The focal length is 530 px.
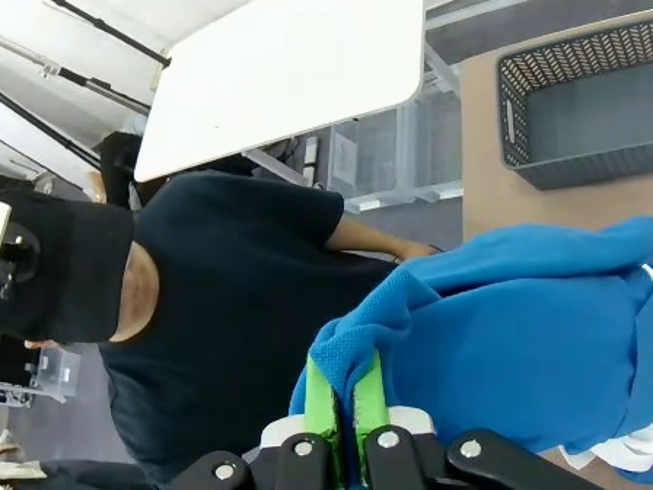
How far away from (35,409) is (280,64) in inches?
159.26

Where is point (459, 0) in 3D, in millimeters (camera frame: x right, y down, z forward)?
(585, -1088, 2124)

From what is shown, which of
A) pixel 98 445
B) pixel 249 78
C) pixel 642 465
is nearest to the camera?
pixel 642 465

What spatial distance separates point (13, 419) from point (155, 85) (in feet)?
12.445

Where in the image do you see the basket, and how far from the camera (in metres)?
[592, 107], 0.823 metres

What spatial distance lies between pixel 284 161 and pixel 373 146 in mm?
584

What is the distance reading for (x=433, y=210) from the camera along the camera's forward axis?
200.7 cm

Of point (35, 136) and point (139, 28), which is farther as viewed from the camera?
point (35, 136)

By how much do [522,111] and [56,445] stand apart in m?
4.150

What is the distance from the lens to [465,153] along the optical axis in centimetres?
97.7

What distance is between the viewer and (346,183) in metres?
2.264

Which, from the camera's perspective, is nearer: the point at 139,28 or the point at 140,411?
the point at 140,411

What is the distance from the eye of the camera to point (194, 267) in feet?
2.256

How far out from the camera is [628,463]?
580 mm

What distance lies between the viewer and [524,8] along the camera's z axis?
1.963 metres

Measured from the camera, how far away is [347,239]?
3.070ft

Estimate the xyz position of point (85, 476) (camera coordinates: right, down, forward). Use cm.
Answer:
(-110.1, 104.7, 206.2)

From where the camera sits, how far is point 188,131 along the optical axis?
1.660 meters
